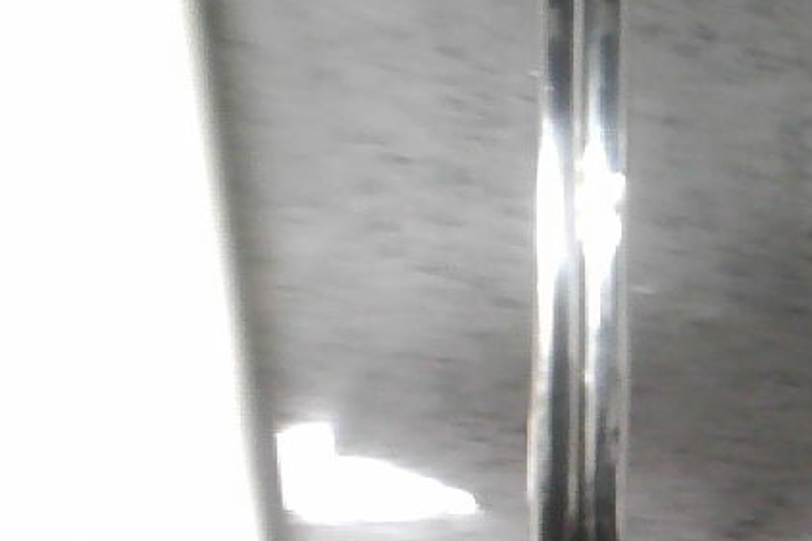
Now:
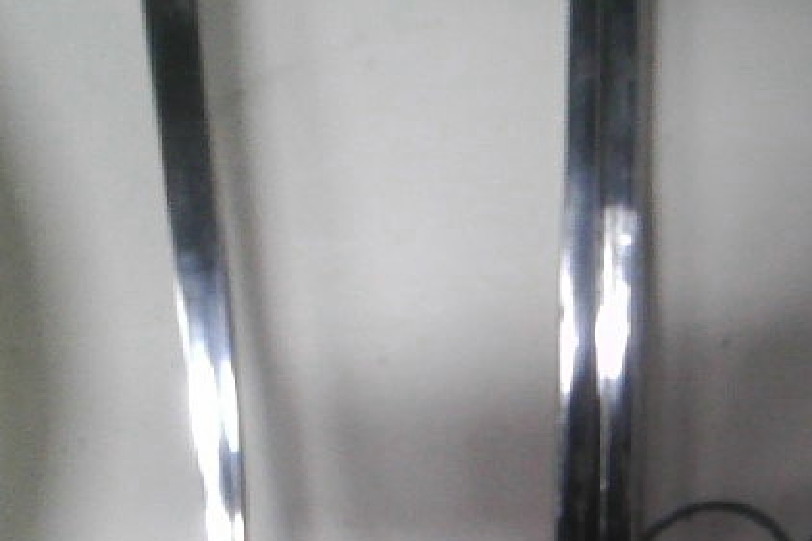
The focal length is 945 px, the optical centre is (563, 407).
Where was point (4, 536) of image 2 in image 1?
out of view
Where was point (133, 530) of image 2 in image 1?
out of view
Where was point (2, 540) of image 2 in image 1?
out of view
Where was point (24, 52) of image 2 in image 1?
out of view
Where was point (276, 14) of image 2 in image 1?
out of view
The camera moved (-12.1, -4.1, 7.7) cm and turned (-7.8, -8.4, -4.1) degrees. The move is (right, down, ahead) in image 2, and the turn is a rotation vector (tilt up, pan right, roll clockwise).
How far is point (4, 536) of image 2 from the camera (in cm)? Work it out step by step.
Same point in image 1: out of view, so can't triangulate
Depth by eye: about 14.9 cm
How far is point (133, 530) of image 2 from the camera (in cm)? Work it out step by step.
Same point in image 1: out of view, so can't triangulate
Depth by eye: about 14.5 cm
